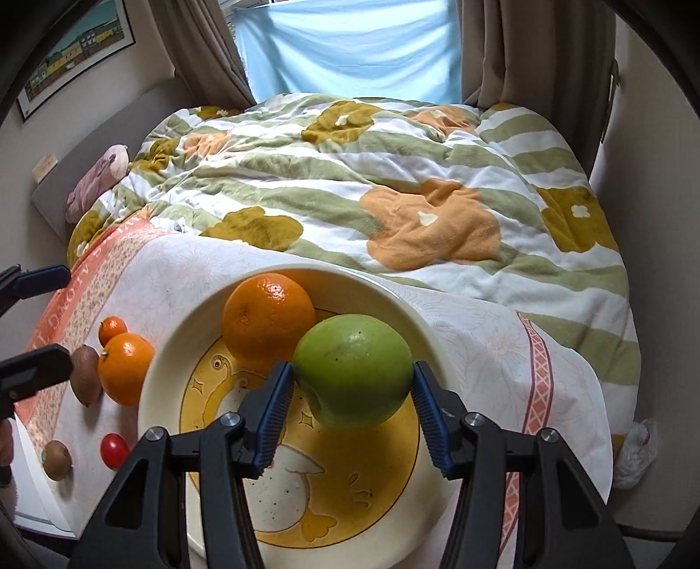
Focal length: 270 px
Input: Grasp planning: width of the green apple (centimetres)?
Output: 5.0 centimeters
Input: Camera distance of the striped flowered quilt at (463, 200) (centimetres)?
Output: 46.6 centimeters
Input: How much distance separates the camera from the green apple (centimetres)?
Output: 10.1 centimeters
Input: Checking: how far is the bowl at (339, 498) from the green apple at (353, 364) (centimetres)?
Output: 8.8 centimeters
